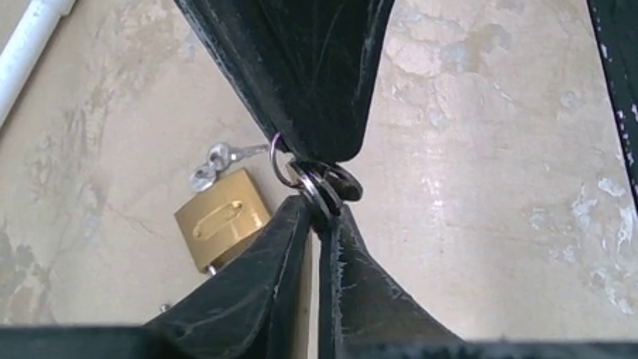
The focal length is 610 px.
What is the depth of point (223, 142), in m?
0.425
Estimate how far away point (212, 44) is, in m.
0.108
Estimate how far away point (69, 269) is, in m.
0.418
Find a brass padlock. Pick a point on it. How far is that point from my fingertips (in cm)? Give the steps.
Where the fingertips would meet: at (318, 216), depth ~ 14.8 cm
Brass padlock: at (223, 218), depth ~ 38.3 cm
Ahead = object depth - fingertip depth = 38.3 - 14.8 = 23.5 cm
Right of the fingertips ~ -7.2 cm
Down from the fingertips ~ 4.0 cm
Total distance = sqrt(ahead**2 + right**2 + down**2) = sqrt(23.5**2 + (-7.2)**2 + 4.0**2) = 24.9 cm
